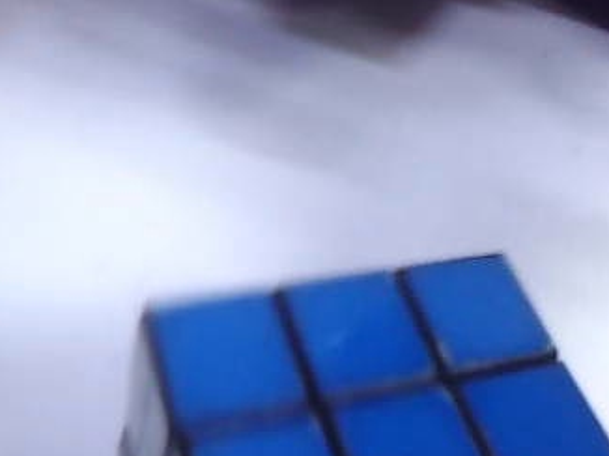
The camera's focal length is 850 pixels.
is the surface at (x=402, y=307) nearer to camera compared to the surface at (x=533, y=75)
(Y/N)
Y

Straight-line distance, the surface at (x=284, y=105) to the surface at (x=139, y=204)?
5.5 cm

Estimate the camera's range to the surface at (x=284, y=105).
22.9 cm

